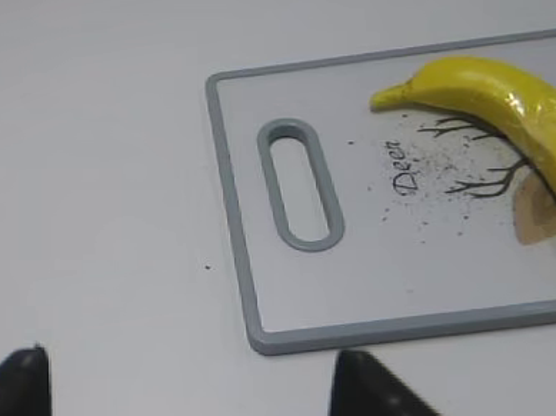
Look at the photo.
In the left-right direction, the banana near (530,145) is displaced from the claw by 0.206 m to the right.
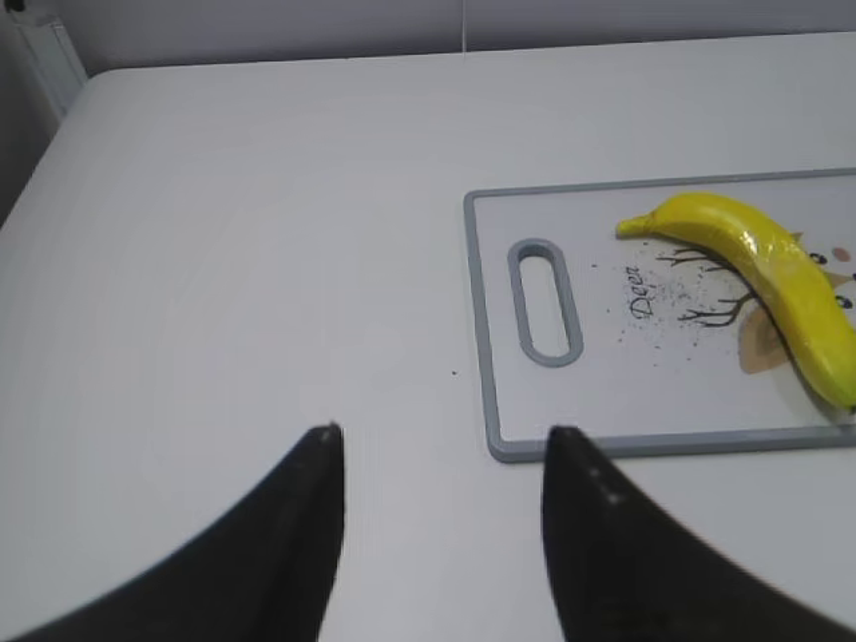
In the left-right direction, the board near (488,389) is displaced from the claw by 0.031 m to the right.
